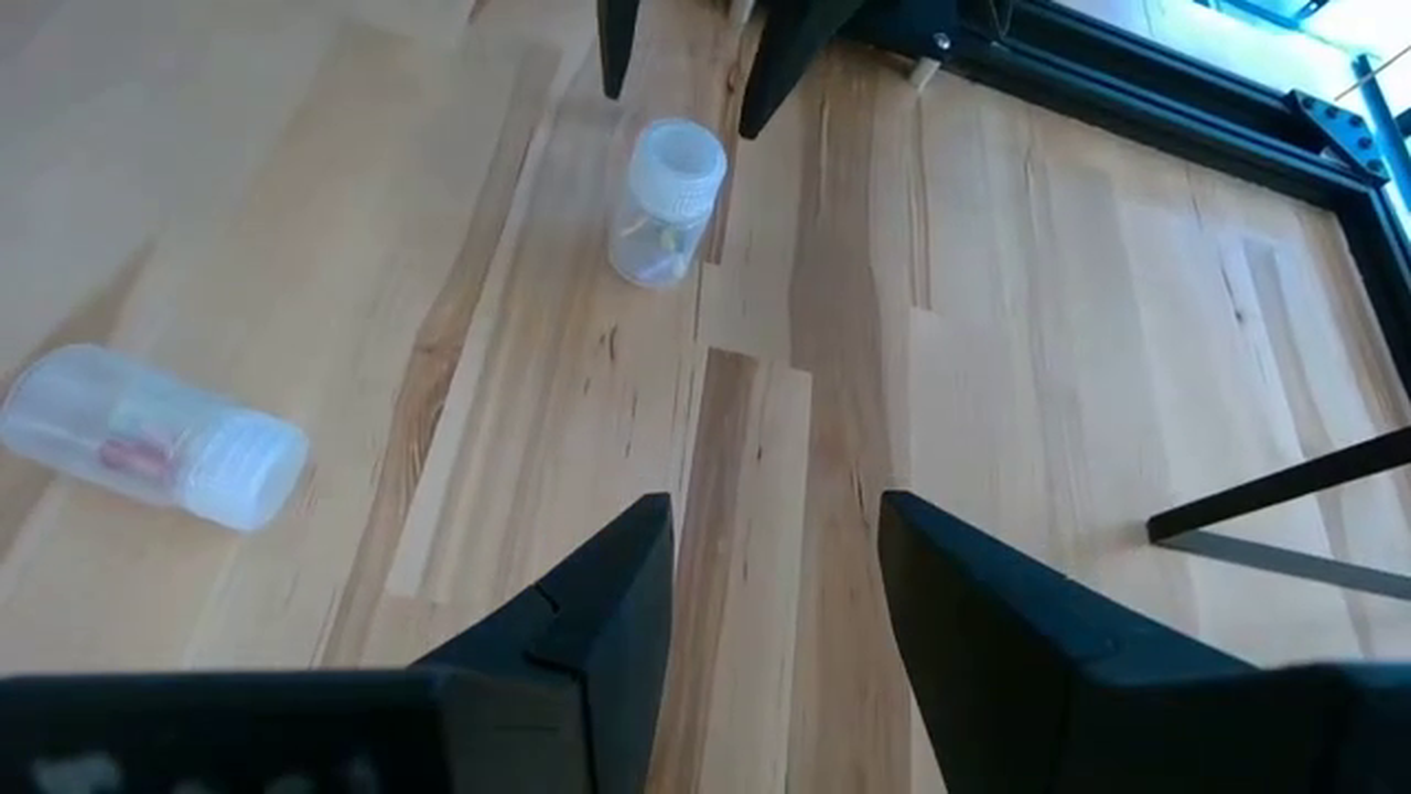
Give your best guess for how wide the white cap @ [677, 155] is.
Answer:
~3.1 centimeters
